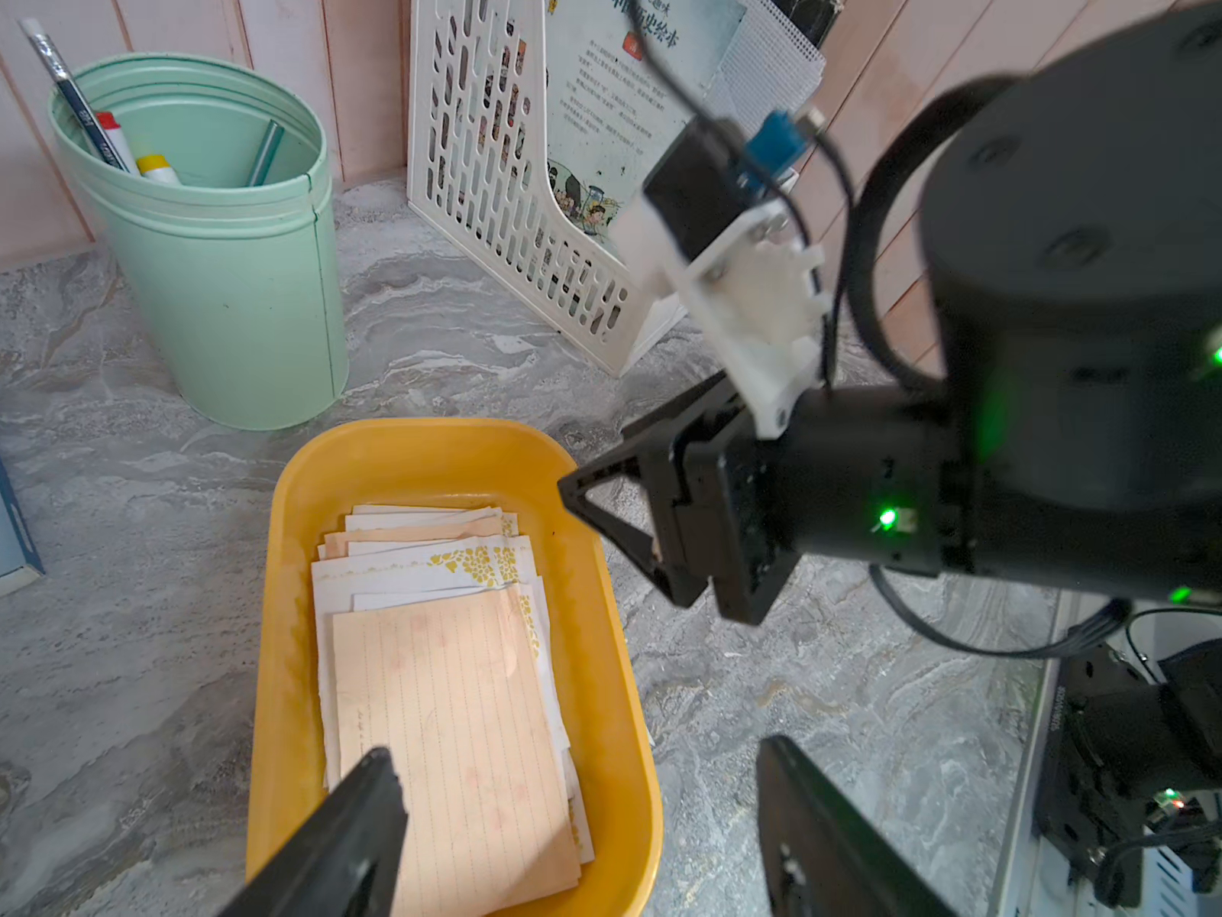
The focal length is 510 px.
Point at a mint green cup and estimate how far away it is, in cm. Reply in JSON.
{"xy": [223, 253], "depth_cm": 23.1}
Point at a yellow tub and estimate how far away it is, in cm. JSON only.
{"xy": [437, 463], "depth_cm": 30.2}
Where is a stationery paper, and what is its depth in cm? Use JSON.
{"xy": [432, 666], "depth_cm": 27.3}
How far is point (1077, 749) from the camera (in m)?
0.38
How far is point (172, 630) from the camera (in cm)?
26.3
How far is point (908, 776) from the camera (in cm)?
33.9
